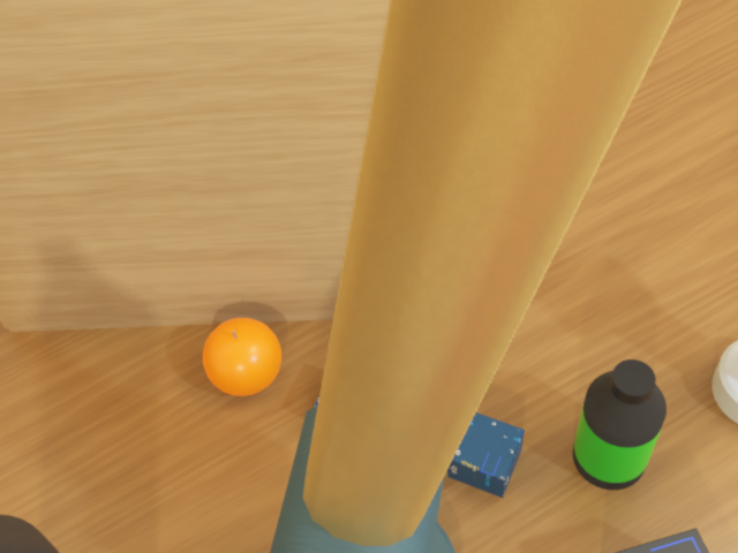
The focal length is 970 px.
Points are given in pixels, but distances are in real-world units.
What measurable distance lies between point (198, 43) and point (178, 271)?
0.263 meters

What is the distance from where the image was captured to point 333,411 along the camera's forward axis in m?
0.458

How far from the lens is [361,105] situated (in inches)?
26.79

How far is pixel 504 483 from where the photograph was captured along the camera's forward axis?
77.0 cm

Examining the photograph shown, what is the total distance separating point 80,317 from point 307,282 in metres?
0.225

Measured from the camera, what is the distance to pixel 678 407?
83.2cm

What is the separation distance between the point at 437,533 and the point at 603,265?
320 millimetres

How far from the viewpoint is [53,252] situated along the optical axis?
81.9 centimetres

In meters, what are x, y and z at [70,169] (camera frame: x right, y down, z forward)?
(-0.228, -0.082, 0.733)

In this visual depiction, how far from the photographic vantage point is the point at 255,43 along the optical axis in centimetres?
63.3

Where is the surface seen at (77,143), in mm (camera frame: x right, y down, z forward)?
(-216, -99, 709)

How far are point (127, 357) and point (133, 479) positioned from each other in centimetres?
12.5

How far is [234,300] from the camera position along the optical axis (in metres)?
0.879

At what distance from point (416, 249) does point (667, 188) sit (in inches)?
27.96

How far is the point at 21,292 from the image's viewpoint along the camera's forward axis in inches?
34.16

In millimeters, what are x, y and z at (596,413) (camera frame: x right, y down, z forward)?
(168, 101, 725)

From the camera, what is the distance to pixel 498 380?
0.858 m
